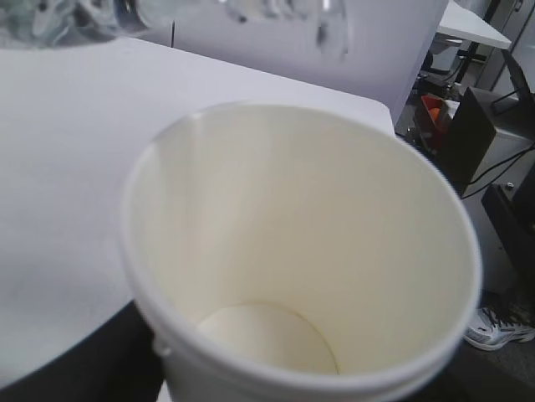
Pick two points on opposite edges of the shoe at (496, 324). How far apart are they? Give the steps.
Actual size ~ 11.4 cm
Edges: (492, 306), (502, 346)
Apparent size = sqrt((502 - 492)**2 + (346 - 306)**2) = 41 px
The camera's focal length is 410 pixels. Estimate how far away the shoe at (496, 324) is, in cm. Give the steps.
Distance from the camera = focal length * actual size / apparent size = 410 * 11.4 / 41 = 114.0 cm
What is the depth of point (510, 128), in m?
1.050
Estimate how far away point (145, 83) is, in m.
0.537
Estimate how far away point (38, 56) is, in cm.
53.9
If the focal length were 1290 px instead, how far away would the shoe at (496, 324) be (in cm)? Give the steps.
Distance from the camera = focal length * actual size / apparent size = 1290 * 11.4 / 41 = 358.7 cm
